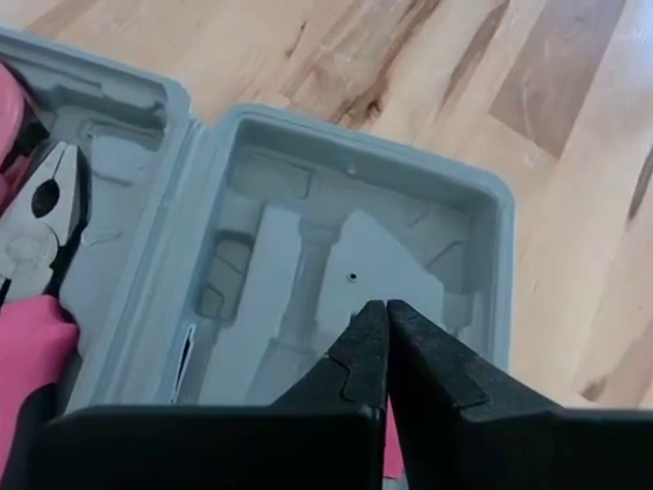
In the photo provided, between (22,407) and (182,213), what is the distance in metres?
0.073

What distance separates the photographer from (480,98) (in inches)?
8.75

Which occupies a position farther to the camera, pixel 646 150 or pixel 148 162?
pixel 646 150

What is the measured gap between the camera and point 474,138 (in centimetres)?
21.4

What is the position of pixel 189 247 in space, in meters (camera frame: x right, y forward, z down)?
(-0.045, 0.146, 0.001)

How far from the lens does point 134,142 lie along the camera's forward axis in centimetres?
16.4

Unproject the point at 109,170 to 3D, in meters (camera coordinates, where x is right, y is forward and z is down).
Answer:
(-0.075, 0.154, -0.026)

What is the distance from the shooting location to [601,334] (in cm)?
19.4

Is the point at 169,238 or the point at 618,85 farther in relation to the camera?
the point at 618,85

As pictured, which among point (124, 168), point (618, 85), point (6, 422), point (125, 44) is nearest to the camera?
point (6, 422)

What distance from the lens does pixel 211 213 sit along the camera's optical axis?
152mm

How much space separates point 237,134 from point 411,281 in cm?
8.4

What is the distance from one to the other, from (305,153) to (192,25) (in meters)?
0.086

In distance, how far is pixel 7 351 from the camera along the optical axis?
0.422ft

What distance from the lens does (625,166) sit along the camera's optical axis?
227mm

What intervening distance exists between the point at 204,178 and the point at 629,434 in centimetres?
14.3

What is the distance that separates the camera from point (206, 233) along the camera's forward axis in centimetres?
15.0

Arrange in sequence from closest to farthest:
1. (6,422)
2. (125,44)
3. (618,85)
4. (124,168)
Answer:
(6,422)
(124,168)
(125,44)
(618,85)

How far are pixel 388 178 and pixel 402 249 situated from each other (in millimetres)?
33

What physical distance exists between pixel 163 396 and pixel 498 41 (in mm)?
236

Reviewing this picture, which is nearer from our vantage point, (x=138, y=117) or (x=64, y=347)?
(x=64, y=347)

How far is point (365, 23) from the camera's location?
22.3 centimetres

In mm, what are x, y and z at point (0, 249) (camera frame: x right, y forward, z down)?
(-102, 139, 1)
